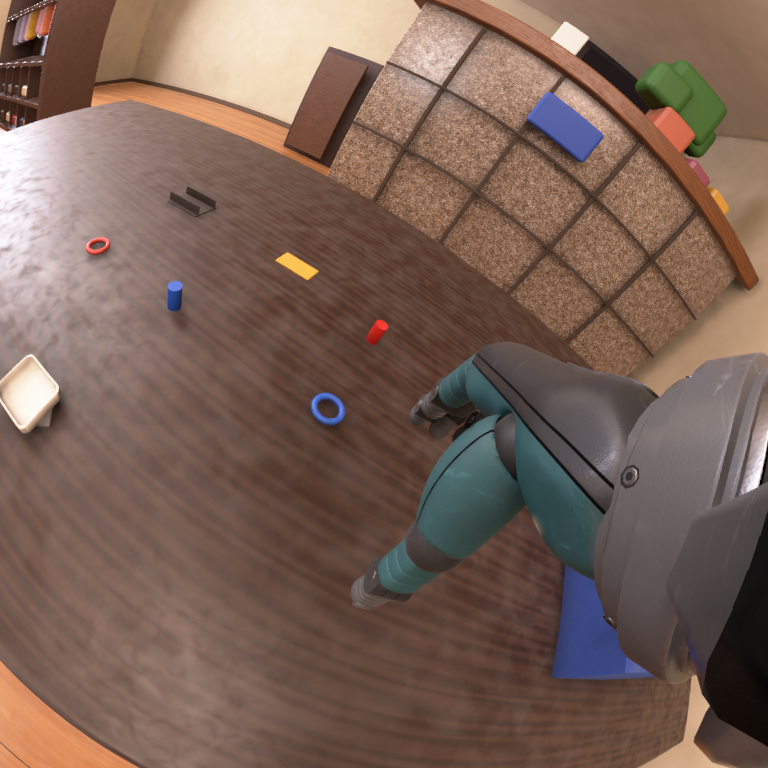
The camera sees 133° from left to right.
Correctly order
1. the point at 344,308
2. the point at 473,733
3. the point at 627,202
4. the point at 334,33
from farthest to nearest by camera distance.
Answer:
the point at 334,33
the point at 627,202
the point at 344,308
the point at 473,733

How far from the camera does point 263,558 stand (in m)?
0.264

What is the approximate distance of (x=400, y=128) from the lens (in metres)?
1.399

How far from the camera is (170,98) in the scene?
301.2 cm

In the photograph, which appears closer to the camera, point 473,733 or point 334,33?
point 473,733

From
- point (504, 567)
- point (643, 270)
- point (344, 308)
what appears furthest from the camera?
point (643, 270)

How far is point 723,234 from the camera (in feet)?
3.229

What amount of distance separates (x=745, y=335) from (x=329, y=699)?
232.9 centimetres

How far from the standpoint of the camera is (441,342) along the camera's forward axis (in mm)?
600

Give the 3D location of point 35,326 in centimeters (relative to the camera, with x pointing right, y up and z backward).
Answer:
(-43.3, 7.1, -24.1)

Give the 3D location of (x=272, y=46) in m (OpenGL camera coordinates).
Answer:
(-1.608, 4.866, -2.775)

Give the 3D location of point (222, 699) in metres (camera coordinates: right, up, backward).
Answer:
(-0.136, -0.266, -0.163)

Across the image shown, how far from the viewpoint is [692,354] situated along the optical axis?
1431mm

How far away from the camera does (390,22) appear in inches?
92.15

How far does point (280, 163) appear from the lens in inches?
31.23

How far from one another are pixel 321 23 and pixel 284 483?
5436 mm

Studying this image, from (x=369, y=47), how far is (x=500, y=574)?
5.101m

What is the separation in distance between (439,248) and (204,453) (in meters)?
0.825

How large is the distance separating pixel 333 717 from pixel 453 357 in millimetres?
561

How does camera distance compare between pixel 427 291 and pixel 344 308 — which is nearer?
pixel 344 308

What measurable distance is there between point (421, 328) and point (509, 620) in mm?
494

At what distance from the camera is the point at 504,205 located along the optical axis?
1514mm

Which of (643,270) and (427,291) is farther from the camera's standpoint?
(643,270)
